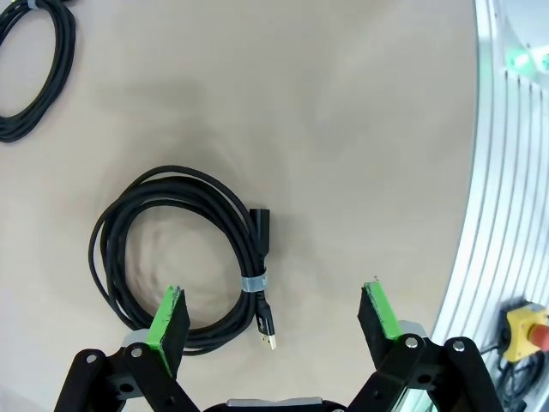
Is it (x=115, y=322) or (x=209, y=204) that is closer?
(x=209, y=204)

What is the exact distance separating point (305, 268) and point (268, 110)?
11.9cm

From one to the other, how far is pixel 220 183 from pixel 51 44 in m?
0.218

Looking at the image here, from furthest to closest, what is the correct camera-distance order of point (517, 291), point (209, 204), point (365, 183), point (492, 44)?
point (517, 291), point (492, 44), point (365, 183), point (209, 204)

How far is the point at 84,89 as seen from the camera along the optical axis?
0.695 ft

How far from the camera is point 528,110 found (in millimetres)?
354

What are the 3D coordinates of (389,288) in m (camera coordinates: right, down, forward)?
(0.093, 0.062, 0.232)

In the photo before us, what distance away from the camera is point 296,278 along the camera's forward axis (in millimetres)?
231

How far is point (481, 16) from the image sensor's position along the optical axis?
1.098ft

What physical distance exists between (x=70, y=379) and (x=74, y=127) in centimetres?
21.2

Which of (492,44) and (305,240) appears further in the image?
(492,44)

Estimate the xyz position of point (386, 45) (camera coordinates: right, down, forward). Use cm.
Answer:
(8.8, -12.9, 20.9)

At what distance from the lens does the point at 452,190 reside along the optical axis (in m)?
0.223

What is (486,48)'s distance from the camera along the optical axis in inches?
13.47

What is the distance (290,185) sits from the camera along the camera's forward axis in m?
0.222

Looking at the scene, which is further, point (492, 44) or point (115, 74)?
point (492, 44)

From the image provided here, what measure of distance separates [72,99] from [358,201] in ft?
0.814

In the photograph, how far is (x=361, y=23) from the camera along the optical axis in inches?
8.15

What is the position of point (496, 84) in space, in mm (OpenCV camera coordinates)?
(330, -187, 350)

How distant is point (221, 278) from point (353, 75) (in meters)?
0.183

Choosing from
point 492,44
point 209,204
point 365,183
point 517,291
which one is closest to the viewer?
point 209,204

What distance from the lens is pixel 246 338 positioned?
0.237 metres

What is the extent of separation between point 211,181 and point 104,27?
6.76 inches
